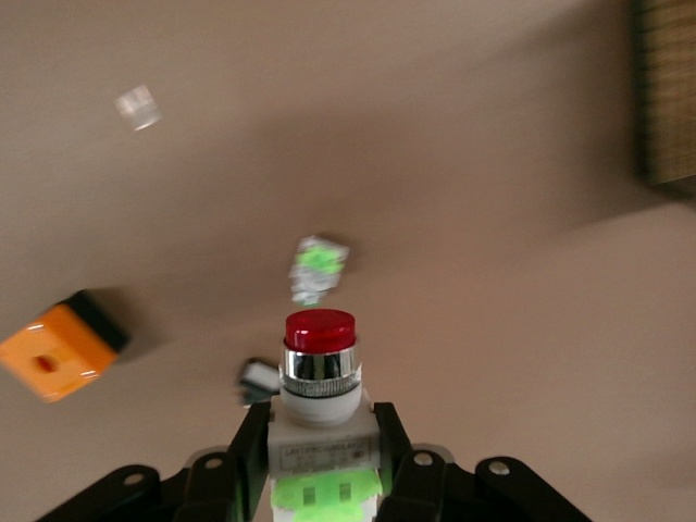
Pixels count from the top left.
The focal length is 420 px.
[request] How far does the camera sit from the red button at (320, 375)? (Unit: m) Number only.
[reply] 0.136
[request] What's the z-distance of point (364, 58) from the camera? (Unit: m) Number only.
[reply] 0.329
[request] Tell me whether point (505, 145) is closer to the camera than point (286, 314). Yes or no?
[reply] yes
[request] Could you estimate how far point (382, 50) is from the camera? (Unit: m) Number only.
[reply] 0.326
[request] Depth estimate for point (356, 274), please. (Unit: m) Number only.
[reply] 0.413
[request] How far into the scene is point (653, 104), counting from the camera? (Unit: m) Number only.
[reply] 0.323
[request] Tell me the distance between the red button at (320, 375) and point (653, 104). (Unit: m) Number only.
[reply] 0.346
